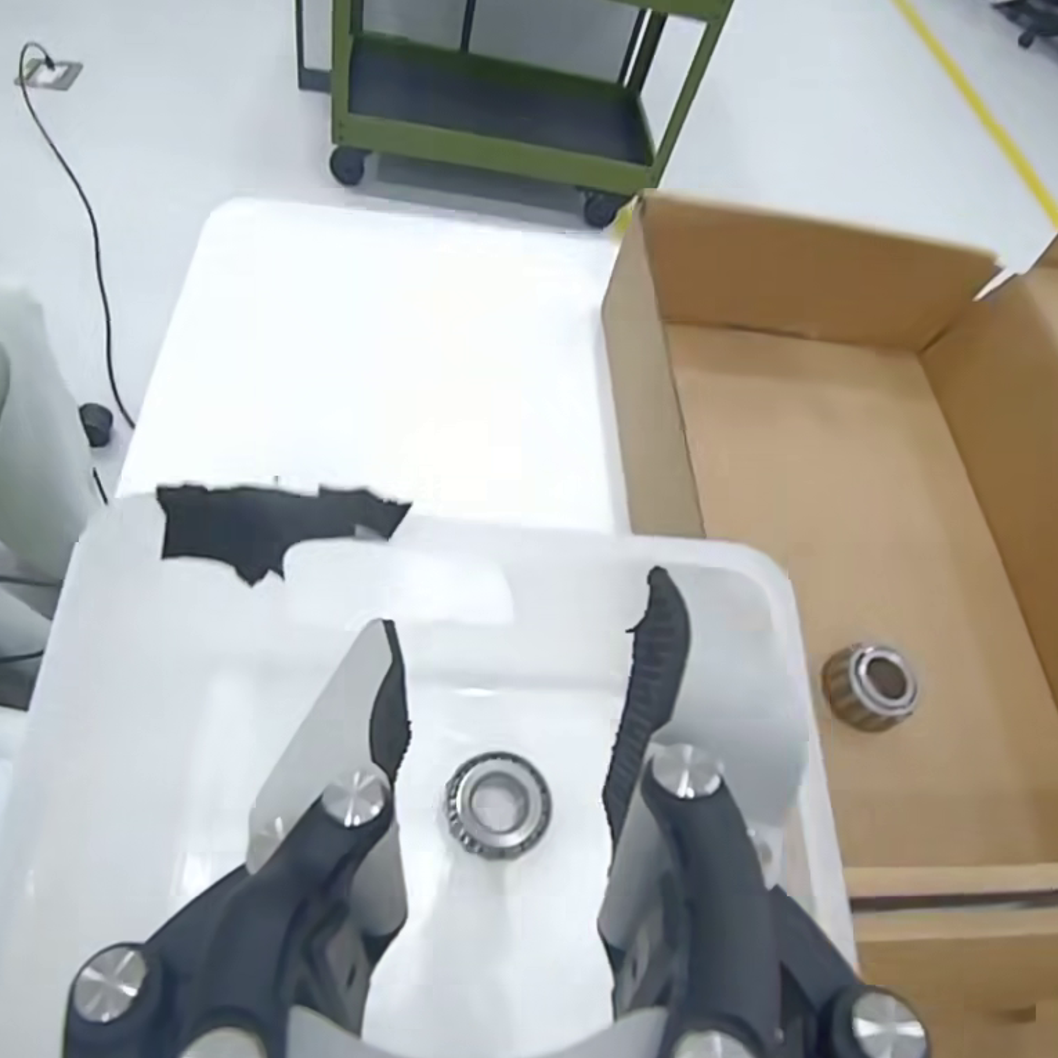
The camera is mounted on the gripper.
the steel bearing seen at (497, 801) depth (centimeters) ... 23.9
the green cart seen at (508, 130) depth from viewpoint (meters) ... 1.217
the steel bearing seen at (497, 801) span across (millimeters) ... 39
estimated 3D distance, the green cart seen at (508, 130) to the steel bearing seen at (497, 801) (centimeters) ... 138.9
